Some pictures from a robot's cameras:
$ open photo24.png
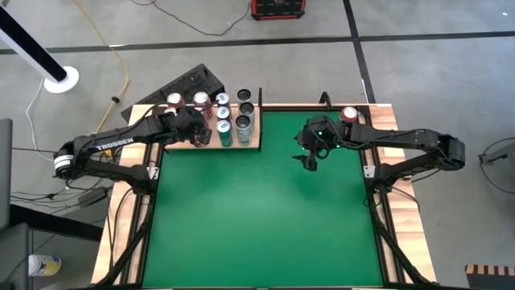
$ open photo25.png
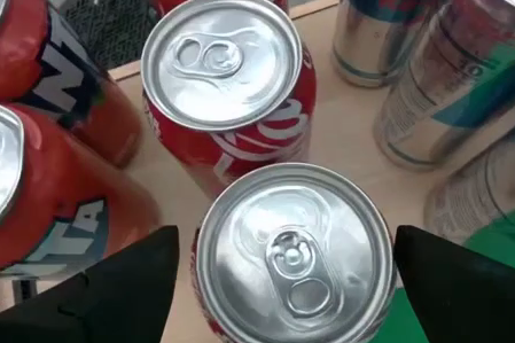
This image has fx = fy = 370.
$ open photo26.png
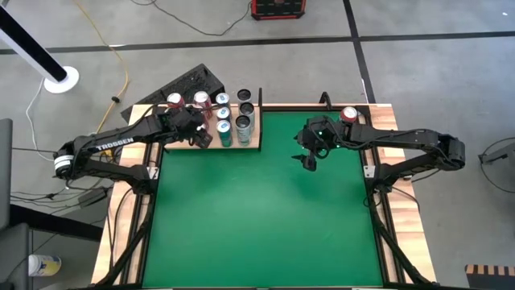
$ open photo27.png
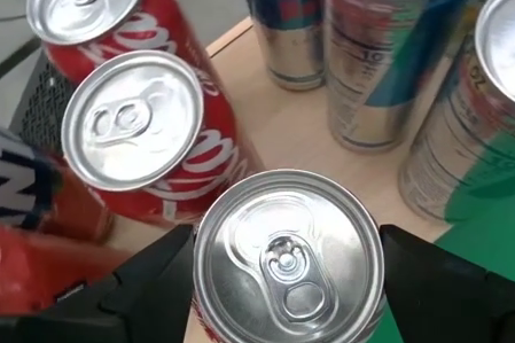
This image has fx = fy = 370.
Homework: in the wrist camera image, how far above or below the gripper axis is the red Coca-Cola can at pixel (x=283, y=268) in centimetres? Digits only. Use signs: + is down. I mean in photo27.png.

+0.3

